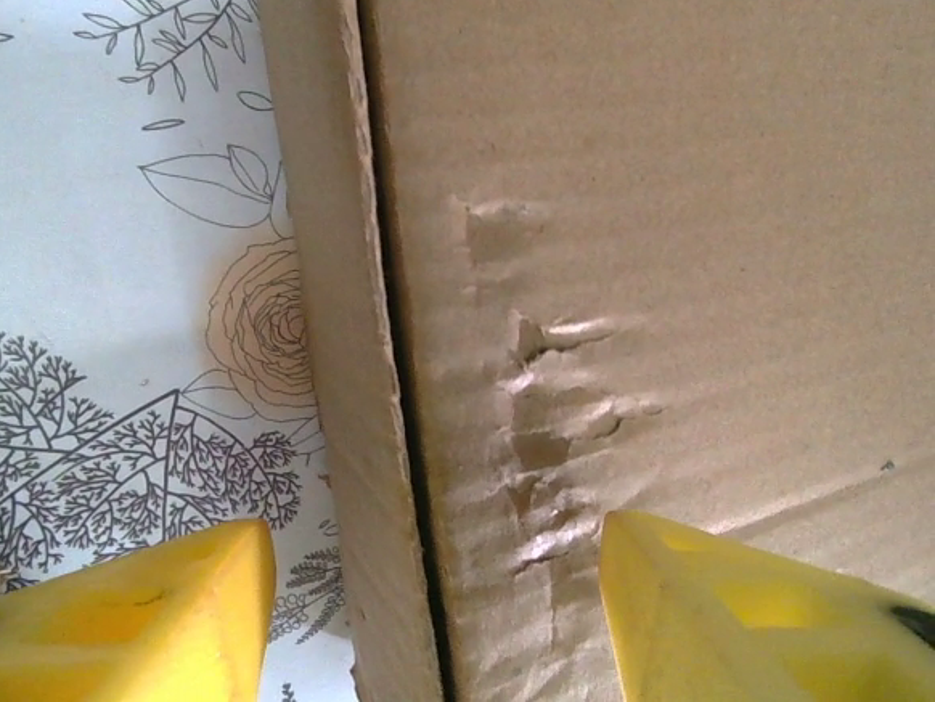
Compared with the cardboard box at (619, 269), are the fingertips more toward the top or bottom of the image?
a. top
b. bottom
b.
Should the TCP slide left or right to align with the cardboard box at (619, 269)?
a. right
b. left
a.
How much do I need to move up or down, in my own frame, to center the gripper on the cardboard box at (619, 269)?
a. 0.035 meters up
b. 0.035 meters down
a.
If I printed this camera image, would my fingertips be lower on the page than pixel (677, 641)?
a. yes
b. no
b.
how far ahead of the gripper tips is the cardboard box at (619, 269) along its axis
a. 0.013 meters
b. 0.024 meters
b.
